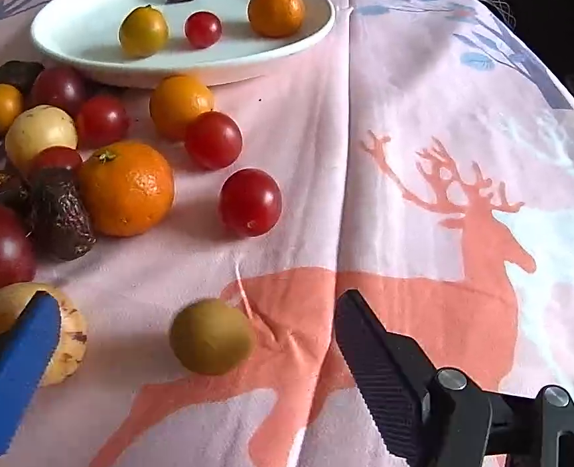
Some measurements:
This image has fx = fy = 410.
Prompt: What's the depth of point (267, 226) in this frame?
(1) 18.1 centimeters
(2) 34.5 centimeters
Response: (1)

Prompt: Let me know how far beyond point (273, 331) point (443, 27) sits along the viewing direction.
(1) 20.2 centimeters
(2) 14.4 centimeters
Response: (1)

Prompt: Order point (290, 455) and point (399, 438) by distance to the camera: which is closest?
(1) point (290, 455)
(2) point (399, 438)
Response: (2)

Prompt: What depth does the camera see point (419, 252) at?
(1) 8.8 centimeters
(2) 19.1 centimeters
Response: (2)

